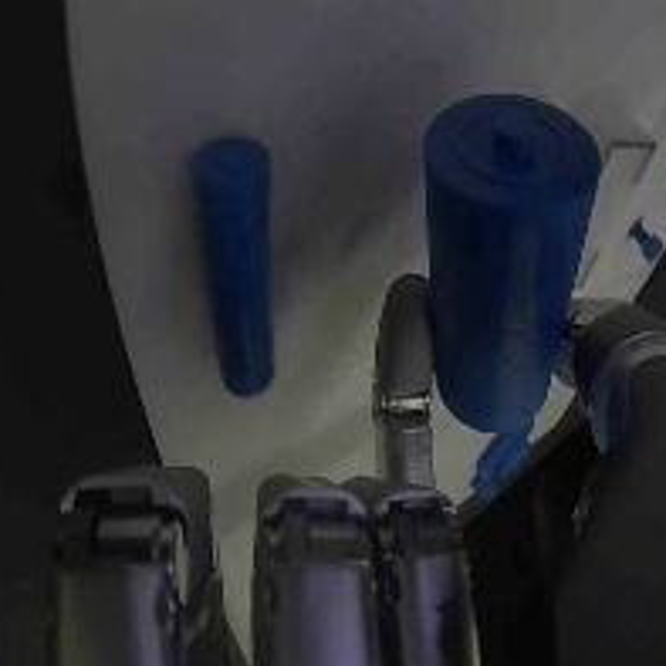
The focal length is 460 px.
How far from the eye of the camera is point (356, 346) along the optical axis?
15.1 cm

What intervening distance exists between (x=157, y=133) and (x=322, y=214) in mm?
44

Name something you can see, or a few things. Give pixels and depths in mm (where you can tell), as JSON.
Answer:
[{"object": "blue cylinder", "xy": [502, 251]}, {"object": "thinner blue peg", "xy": [234, 262], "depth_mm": 90}]

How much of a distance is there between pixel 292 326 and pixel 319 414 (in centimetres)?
4.1

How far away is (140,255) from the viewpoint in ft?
0.306

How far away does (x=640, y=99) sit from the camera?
153mm

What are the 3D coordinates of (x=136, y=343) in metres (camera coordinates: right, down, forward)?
(-0.046, 0.001, 0.105)

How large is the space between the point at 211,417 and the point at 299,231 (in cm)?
5.1

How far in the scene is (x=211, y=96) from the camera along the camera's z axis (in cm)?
8.3

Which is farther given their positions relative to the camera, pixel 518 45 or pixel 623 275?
pixel 623 275

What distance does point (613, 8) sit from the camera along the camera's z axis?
114 mm

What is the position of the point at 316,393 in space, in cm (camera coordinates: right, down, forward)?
(-0.6, 1.6, 15.4)

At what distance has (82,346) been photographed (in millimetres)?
102

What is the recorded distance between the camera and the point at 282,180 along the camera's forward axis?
4.00 inches

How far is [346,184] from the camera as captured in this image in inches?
4.36

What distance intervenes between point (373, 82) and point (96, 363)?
0.081m

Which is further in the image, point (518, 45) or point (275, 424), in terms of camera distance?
point (275, 424)

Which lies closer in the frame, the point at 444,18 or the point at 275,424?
the point at 444,18
